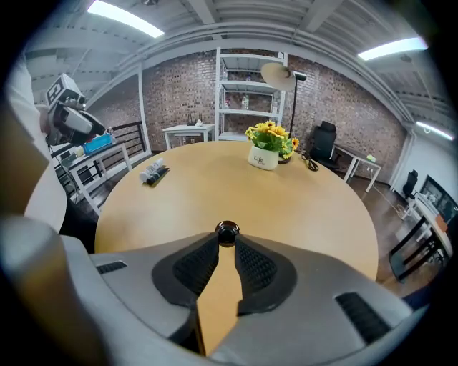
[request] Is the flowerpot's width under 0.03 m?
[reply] no
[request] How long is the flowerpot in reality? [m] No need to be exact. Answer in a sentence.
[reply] It's about 0.13 m long.
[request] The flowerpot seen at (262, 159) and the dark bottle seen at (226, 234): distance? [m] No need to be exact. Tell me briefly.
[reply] approx 0.36 m
